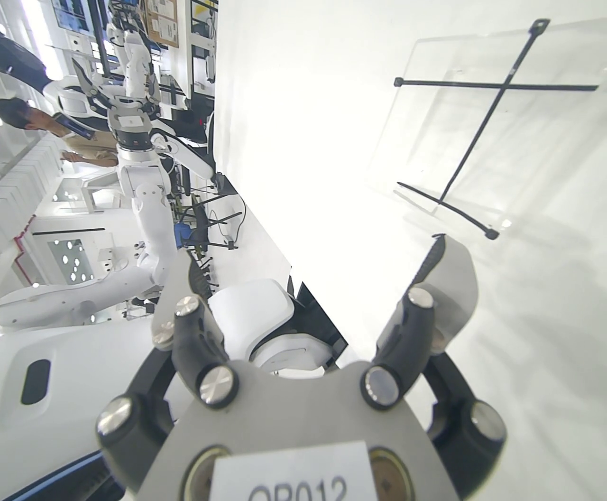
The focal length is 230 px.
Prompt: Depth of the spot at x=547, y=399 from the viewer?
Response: 12.9 cm, roughly.

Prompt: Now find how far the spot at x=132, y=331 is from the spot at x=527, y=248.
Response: About 60.9 cm, straight-line.

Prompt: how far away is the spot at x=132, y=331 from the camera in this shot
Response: 43.1 cm from the camera.

